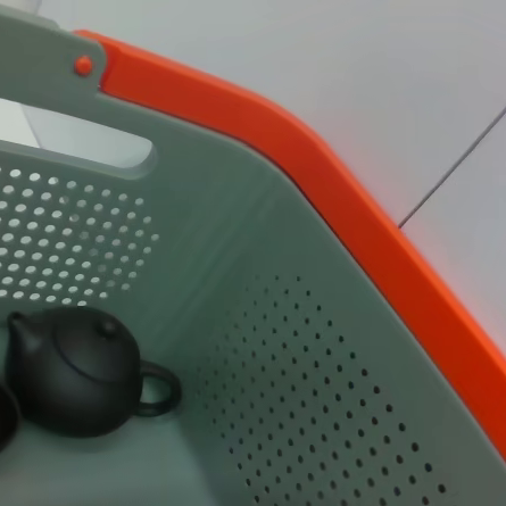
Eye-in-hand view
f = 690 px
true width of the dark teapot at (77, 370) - 7.3 centimetres.
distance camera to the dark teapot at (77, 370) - 35.3 centimetres.
